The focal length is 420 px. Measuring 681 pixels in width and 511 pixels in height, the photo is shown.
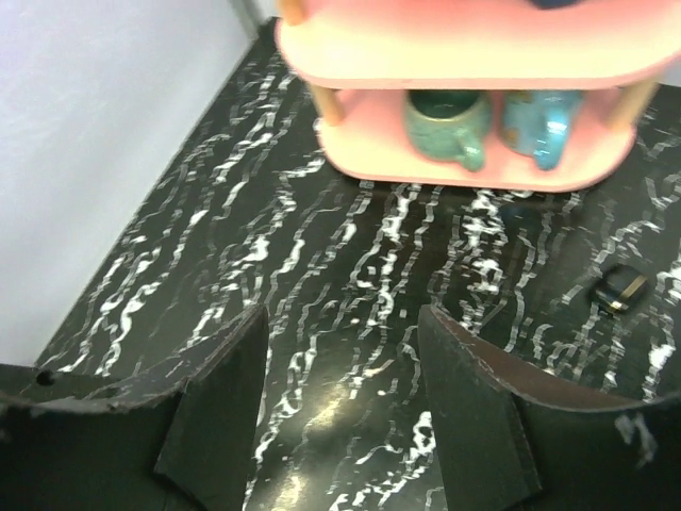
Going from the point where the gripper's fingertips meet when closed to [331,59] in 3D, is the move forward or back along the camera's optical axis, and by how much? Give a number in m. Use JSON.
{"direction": "forward", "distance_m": 0.266}

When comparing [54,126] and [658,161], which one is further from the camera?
[54,126]

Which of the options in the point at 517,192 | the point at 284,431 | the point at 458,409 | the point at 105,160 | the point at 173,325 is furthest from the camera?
the point at 105,160

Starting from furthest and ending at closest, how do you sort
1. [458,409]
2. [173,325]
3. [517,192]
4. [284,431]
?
[173,325], [517,192], [284,431], [458,409]

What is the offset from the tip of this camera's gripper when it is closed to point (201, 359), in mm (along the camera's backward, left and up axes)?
(53, 31, -4)

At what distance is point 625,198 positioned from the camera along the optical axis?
1.601 feet

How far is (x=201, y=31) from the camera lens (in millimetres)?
694

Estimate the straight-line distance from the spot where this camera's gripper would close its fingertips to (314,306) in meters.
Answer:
0.39

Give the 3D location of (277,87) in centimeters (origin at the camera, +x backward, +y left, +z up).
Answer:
(-69.3, 11.3, 28.7)

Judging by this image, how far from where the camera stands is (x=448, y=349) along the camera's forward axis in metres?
0.10

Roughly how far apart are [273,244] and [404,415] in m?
0.28

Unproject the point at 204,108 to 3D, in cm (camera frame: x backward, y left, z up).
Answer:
(-71.8, 24.2, 26.3)

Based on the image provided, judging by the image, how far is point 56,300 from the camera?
2.104ft

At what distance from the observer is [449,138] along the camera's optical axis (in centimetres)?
46.9

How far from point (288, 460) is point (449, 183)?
38.5cm

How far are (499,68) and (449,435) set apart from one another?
351 mm

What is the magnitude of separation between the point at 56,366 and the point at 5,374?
501 millimetres

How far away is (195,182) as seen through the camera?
25.93 inches

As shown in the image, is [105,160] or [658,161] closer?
[658,161]

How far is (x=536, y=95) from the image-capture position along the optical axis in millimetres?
411

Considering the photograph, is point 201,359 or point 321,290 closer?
point 201,359

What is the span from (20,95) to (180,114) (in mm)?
241

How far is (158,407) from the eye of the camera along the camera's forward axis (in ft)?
0.22

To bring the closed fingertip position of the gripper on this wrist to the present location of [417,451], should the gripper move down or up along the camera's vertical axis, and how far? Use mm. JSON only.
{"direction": "down", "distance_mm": 185}

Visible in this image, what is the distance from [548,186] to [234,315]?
1.396 feet

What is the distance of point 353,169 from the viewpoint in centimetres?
56.4

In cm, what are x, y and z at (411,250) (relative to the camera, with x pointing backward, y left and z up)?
(-52.9, -8.4, 1.2)
